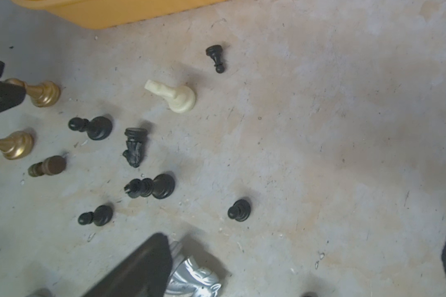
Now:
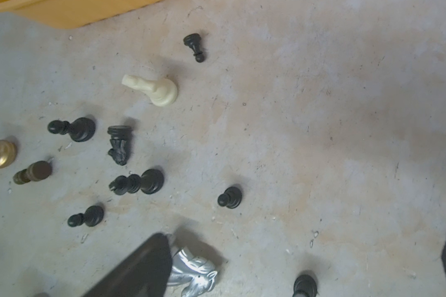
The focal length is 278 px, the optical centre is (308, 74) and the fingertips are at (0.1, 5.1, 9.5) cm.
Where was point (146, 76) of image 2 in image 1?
[167, 82]
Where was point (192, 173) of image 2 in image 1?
[203, 182]
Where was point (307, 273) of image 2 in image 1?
[311, 295]
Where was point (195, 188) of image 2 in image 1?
[205, 197]
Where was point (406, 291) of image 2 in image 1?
out of view
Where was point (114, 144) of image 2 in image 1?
[130, 146]
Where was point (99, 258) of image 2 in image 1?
[103, 259]
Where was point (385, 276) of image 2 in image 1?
out of view
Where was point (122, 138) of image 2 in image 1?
[137, 140]
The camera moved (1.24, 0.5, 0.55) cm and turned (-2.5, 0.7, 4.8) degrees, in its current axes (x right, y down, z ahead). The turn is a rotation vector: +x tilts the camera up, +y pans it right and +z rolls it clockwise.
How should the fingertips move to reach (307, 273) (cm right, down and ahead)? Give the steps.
In image 1: (311, 295)
Lens distortion: small, but non-square pixels can throw off triangulation
Depth ≈ 20.8 cm
Right of the camera ≈ 0.0 cm
Down from the camera ≈ 13.9 cm
Offset = (right, down, depth) - fingertips = (0.0, 13.9, 20.8) - (0.1, 5.1, 9.5) = (-0.1, 8.8, 11.3) cm
Between the fingers? no
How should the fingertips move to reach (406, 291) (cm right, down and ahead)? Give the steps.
In image 1: out of view, so can't triangulate
Depth ≈ 19.7 cm
Right of the camera ≈ 6.9 cm
Down from the camera ≈ 14.4 cm
Offset = (right, down, depth) - fingertips = (6.9, 14.4, 19.7) - (0.1, 5.1, 9.5) = (6.8, 9.3, 10.2) cm
Between the fingers? no
